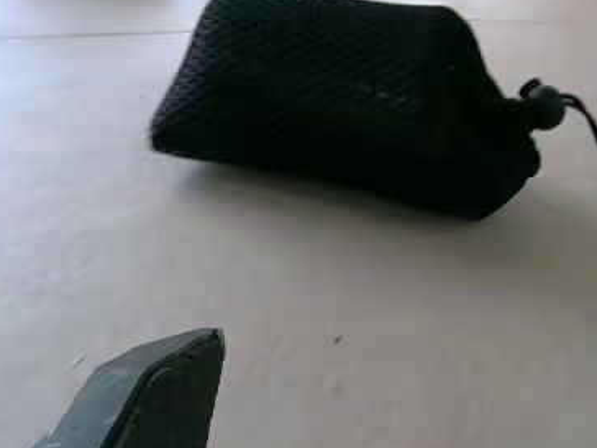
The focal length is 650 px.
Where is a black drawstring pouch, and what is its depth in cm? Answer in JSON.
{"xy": [369, 96], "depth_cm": 21.9}
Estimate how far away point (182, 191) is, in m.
0.227
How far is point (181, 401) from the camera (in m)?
0.083
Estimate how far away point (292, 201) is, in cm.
23.5
